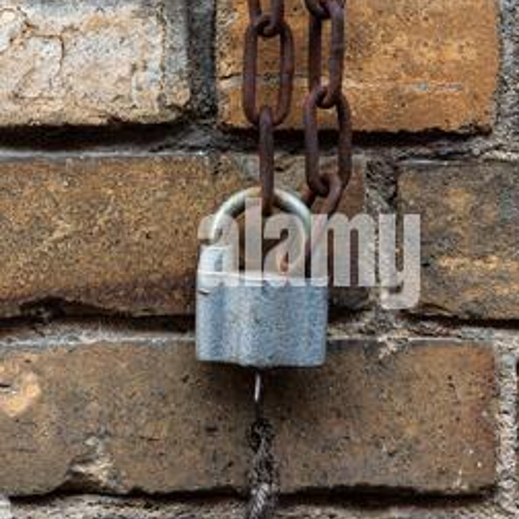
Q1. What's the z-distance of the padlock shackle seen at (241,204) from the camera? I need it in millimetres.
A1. Roughly 799 mm from the viewpoint.

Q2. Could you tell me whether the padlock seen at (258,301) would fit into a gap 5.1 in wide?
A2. yes

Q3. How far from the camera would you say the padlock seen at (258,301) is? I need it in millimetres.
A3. About 762 mm.

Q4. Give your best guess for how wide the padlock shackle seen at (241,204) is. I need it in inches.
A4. Somewhere near 1.5 in.

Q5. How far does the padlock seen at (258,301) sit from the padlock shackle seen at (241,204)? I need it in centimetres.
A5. 5.5 cm or so.

